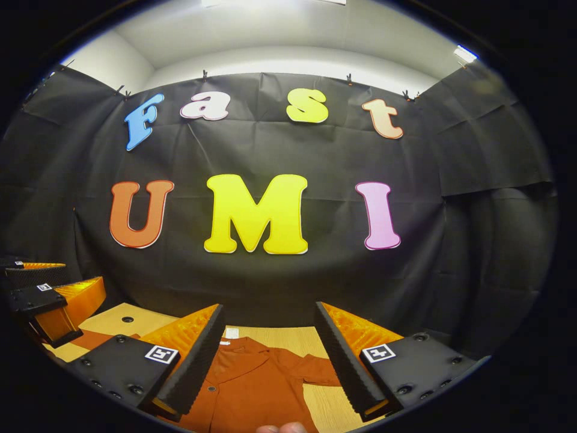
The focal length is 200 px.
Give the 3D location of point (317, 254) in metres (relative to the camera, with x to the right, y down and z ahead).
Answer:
(0.104, 0.151, 0.662)

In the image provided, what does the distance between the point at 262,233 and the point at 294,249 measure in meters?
0.125

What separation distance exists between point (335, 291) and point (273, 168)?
57.0 centimetres

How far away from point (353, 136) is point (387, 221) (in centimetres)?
44.3

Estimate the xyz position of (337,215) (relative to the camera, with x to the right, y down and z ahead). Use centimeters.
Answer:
(18.0, -0.4, 69.5)

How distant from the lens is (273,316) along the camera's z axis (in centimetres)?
63.8

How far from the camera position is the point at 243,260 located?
630 millimetres

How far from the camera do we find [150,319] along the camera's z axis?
1.659ft

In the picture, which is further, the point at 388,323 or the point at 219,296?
the point at 388,323

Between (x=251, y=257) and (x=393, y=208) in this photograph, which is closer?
(x=251, y=257)

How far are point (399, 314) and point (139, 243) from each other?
1193 millimetres

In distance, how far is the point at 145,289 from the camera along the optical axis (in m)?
0.571

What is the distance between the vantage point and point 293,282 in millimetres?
644

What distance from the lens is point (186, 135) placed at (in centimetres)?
65.0

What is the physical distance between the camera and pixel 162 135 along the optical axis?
0.623 meters

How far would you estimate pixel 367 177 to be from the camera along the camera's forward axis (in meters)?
0.745

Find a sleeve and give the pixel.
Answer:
(314, 370)

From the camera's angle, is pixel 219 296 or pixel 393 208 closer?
pixel 219 296
